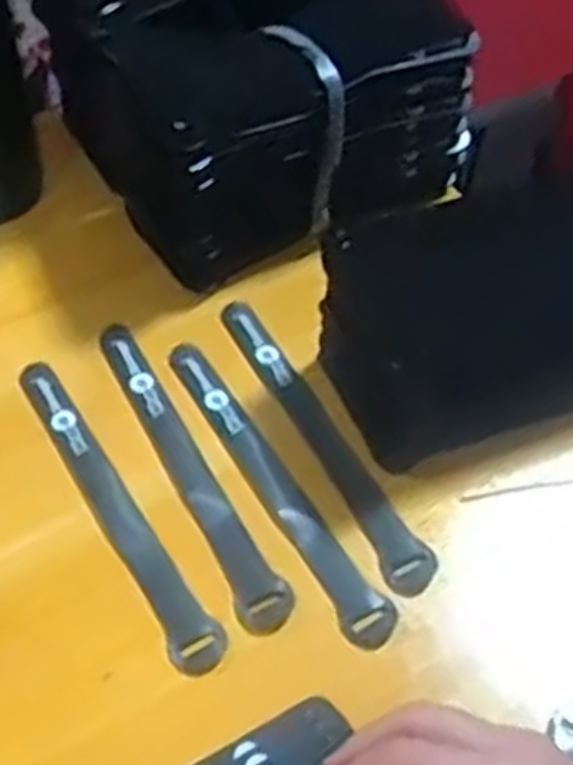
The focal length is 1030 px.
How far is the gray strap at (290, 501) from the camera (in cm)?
52.7
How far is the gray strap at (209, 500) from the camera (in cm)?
52.9
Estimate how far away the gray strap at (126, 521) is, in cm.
51.9
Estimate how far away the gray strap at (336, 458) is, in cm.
54.1
